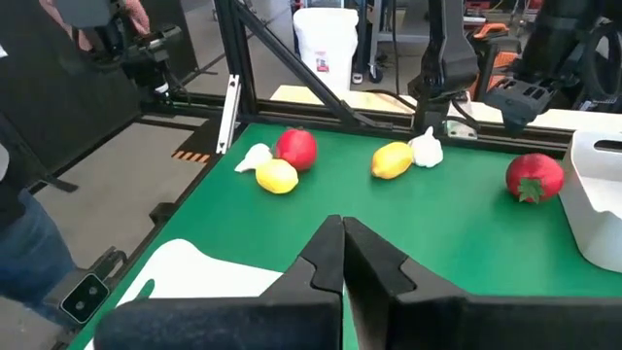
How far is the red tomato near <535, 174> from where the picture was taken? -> 16.9 inches.
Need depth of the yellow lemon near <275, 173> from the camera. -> 18.7 inches.
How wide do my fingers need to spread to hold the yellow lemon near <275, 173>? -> 2.3 inches.
